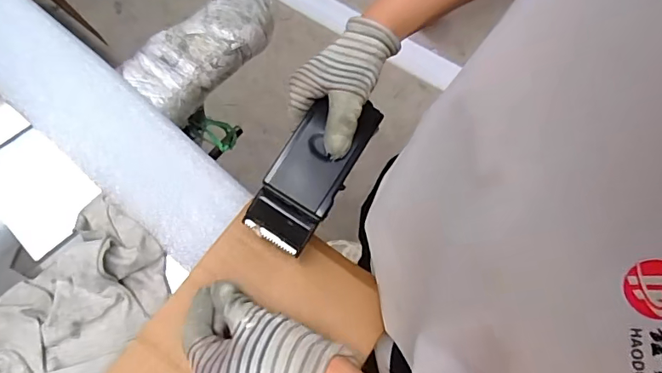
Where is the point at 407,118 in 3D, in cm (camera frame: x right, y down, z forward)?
(24.5, -22.0, 153.8)

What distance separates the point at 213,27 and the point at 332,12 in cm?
118.5

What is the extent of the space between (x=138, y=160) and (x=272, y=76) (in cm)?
117.2

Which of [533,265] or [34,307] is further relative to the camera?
[34,307]

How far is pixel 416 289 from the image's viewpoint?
33.1 cm

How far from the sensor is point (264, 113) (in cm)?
158.6

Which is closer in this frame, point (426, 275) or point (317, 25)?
point (426, 275)

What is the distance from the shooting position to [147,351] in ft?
1.31

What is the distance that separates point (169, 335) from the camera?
409mm

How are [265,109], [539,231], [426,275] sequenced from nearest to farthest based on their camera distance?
[539,231], [426,275], [265,109]

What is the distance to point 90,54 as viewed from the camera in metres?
0.49

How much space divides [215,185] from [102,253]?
116 millimetres

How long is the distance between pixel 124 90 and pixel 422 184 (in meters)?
0.33

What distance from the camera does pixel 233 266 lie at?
432mm

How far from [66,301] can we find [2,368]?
6.9 centimetres

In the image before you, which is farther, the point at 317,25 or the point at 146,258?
the point at 317,25

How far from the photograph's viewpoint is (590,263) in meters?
0.21

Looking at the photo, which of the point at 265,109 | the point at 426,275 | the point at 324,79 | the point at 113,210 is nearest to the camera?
the point at 426,275

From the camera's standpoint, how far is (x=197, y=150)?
467mm

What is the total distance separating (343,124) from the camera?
15.65 inches

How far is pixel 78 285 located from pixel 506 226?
363 millimetres

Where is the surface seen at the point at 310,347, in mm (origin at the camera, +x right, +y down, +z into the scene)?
(-15, 110, 330)

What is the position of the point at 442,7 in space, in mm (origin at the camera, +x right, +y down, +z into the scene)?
(99, -161, 422)
